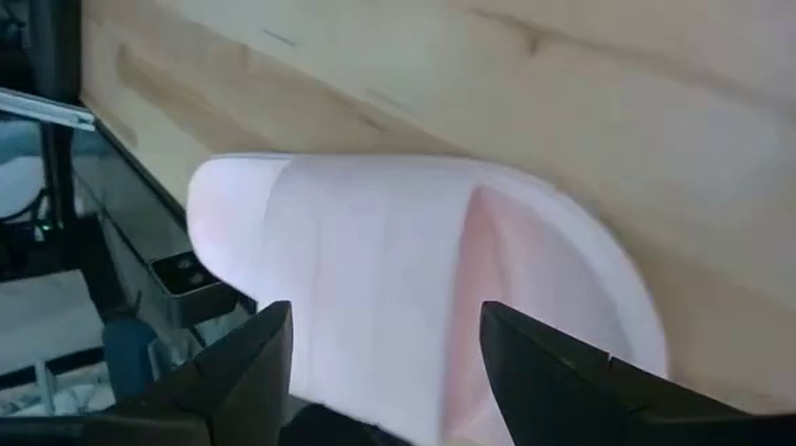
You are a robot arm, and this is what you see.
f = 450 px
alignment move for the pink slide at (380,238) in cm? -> 0.2 cm to the left and 0.5 cm up
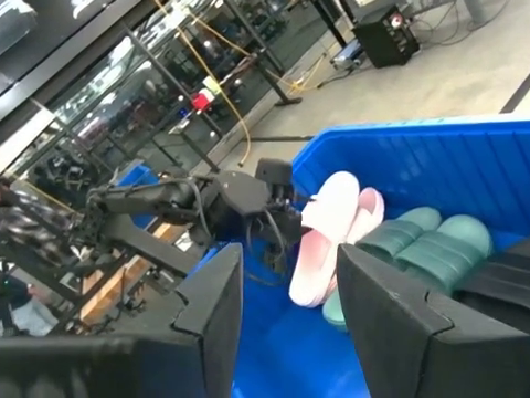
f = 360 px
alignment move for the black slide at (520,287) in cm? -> 26.5 cm to the right and 17.2 cm down
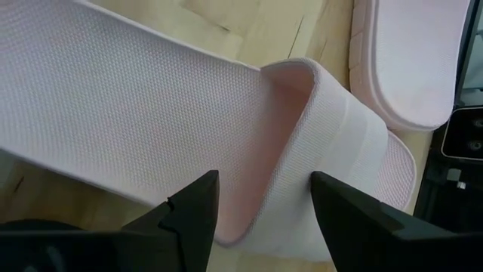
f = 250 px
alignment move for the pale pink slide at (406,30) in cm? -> 10.4 cm to the right and 6.9 cm up
